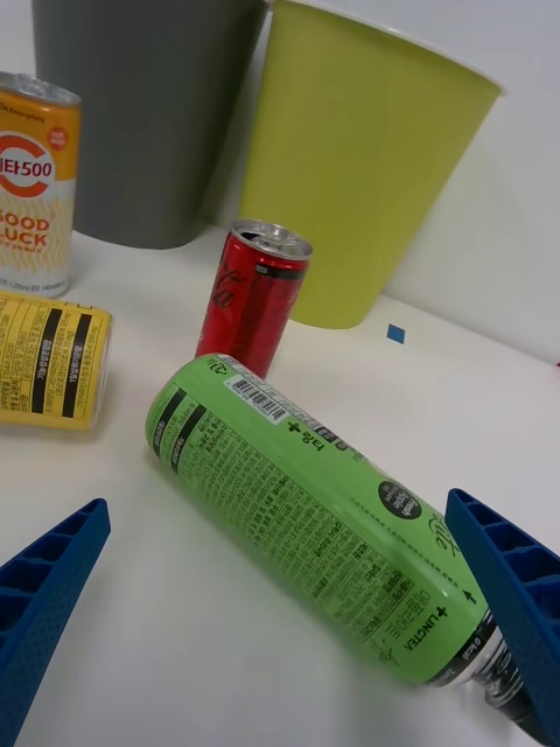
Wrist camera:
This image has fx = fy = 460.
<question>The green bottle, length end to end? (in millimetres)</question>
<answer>~185 millimeters</answer>
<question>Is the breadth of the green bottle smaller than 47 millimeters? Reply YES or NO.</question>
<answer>NO</answer>
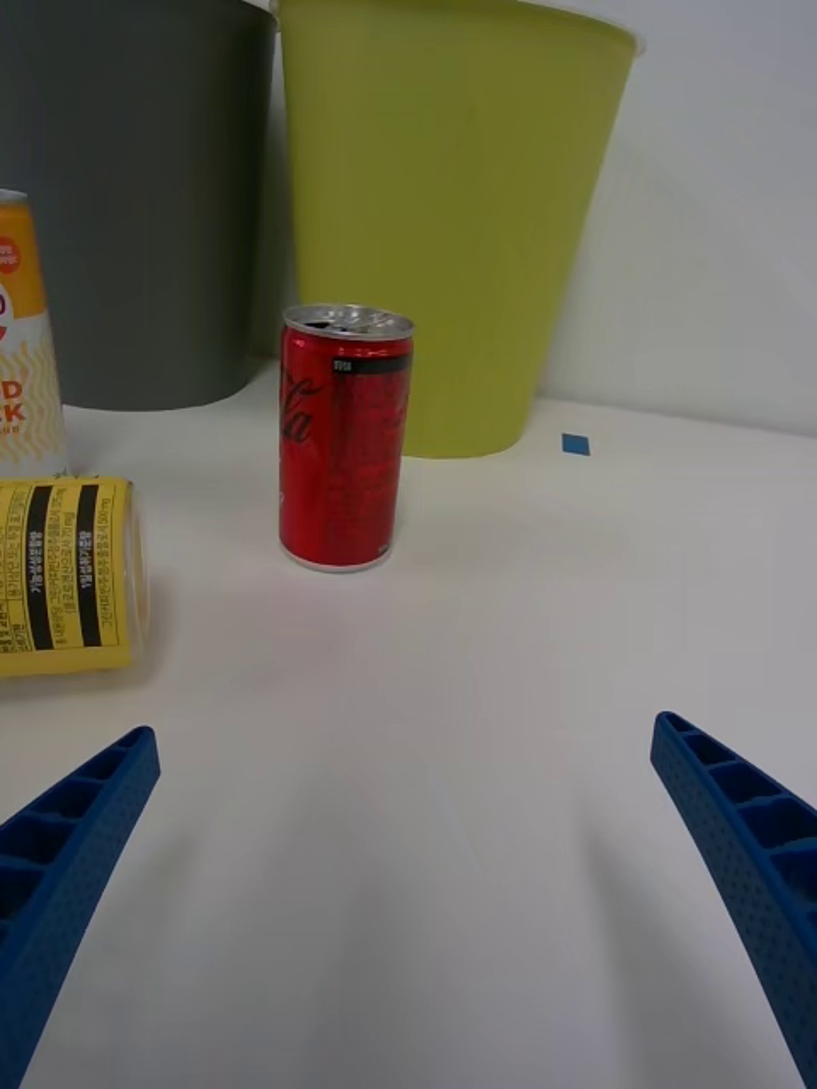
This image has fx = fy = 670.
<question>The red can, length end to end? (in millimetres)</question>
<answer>~111 millimeters</answer>
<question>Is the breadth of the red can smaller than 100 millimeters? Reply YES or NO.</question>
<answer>YES</answer>
